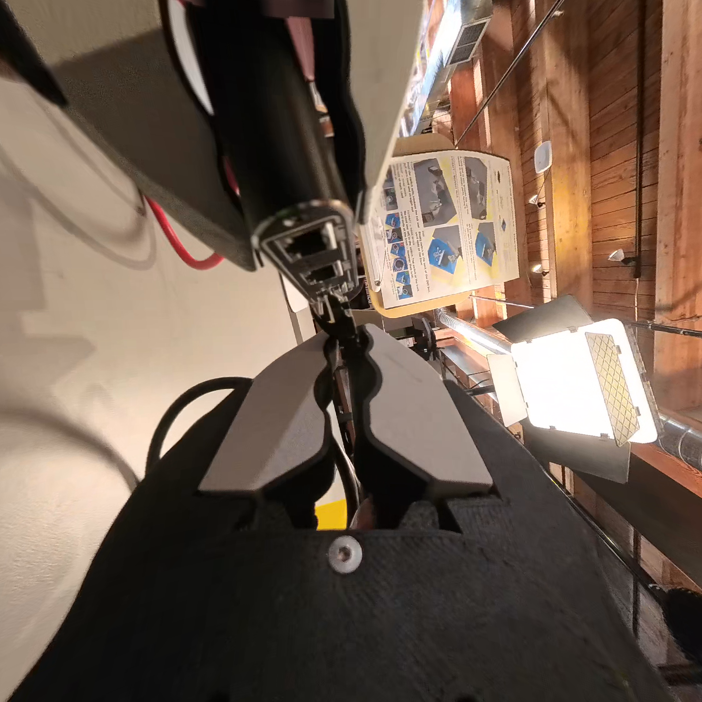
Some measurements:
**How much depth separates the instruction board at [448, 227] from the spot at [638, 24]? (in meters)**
1.603 meters

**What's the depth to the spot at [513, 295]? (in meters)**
4.476 meters

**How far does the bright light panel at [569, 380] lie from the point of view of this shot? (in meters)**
0.591 meters

